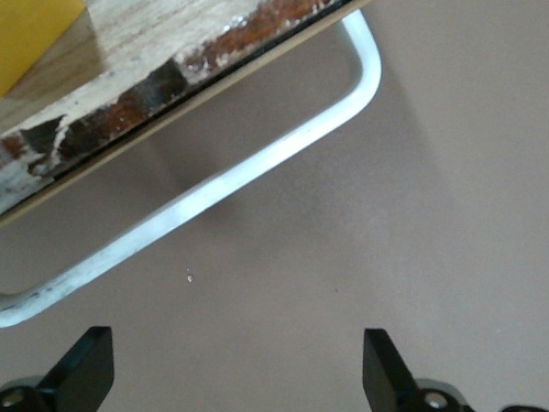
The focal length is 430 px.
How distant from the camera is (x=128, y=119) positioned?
98 mm

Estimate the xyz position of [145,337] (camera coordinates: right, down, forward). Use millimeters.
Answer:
(-91, 93, 302)

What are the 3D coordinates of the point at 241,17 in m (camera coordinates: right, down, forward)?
(-0.008, -0.043, 0.095)

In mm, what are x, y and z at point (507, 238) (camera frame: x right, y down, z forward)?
(178, 25, 329)

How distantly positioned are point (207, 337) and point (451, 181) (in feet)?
0.693

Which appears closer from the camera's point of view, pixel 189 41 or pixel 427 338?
pixel 189 41

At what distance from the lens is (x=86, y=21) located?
154 mm

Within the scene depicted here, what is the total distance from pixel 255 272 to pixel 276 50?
0.217 m

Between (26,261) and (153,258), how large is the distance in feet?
0.274

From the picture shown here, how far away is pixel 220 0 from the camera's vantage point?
159 millimetres

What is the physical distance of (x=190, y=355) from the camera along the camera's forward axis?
30.9 cm

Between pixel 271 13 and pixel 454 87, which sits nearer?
pixel 271 13

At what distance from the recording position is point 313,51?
0.938 feet

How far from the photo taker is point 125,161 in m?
0.281

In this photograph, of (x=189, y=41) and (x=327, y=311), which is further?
(x=327, y=311)

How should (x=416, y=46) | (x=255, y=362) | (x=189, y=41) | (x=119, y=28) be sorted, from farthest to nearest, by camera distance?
(x=255, y=362), (x=416, y=46), (x=119, y=28), (x=189, y=41)

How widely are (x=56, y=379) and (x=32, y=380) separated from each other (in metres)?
0.192

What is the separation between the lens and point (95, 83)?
0.317 ft

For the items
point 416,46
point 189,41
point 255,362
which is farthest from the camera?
point 255,362

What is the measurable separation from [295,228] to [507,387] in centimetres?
22.1

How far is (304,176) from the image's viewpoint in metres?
0.299

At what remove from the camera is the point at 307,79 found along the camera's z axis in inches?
11.37

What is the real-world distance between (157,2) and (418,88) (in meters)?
0.205
